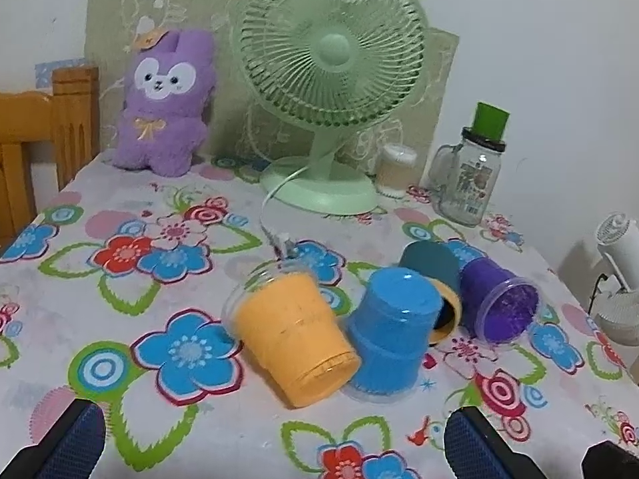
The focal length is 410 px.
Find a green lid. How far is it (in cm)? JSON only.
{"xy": [491, 119], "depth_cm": 49.8}
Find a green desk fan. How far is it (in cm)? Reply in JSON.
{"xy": [332, 32], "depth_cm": 36.3}
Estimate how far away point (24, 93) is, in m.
0.533
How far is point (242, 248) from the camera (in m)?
0.430
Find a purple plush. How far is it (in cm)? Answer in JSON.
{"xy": [168, 76], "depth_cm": 50.9}
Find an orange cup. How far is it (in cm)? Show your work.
Pixel: (280, 314)
Endpoints: (256, 361), (327, 304)
Size in the image = sqrt((327 - 256)**2 + (361 - 304)**2) = 91 px
True size ~ 6.0 cm
Distance = focal length * true size / size in the image = 410 * 6.0 / 91 = 27.0 cm
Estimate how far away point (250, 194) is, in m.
0.546
